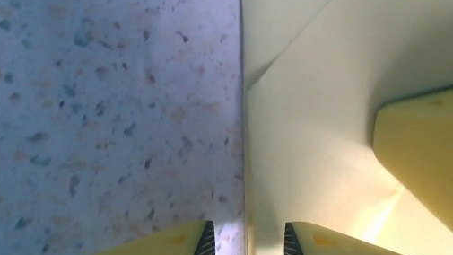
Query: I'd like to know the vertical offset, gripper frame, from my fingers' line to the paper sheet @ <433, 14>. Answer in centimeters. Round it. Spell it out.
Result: Up by five centimetres
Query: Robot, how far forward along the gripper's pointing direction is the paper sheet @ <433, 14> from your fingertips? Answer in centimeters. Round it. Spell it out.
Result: Five centimetres
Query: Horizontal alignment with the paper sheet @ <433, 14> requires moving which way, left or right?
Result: Right
